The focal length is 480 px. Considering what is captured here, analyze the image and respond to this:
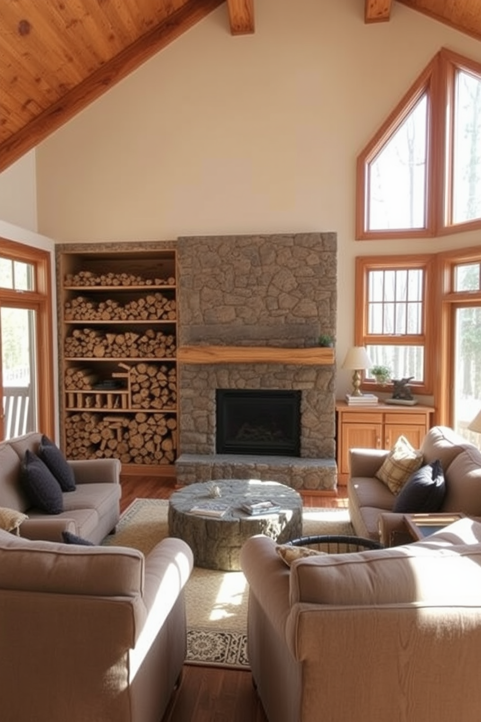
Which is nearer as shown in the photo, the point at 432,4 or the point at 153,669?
the point at 153,669

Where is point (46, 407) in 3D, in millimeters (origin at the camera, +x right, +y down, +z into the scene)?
(-2185, 526, 5449)

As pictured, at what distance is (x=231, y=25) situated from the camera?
17.4ft

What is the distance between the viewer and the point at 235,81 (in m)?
5.41

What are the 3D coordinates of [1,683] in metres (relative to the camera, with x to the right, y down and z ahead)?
(-0.82, 1.11, 1.66)

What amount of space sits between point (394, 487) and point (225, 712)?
199 cm

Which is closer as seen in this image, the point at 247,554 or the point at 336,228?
the point at 247,554

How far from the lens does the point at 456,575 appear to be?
1545 millimetres

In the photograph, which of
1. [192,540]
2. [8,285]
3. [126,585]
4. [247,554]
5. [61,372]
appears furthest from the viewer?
[61,372]

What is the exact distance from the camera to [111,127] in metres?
5.56

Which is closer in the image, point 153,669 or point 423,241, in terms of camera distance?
point 153,669

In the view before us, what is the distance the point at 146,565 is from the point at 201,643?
93 centimetres

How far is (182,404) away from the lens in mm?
5453

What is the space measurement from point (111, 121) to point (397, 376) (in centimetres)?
439

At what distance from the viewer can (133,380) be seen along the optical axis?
5668 millimetres

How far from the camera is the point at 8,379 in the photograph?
4.84m

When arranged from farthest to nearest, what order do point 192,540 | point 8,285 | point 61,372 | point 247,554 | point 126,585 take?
point 61,372 > point 8,285 > point 192,540 > point 247,554 > point 126,585

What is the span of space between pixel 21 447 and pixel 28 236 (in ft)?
8.01

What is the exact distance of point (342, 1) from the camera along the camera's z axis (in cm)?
527

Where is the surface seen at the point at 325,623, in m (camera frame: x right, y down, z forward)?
(0.25, 0.78, 1.44)

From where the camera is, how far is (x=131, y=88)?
5.52 m

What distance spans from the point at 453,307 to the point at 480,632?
163 inches

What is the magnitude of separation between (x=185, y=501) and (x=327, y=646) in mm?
2295
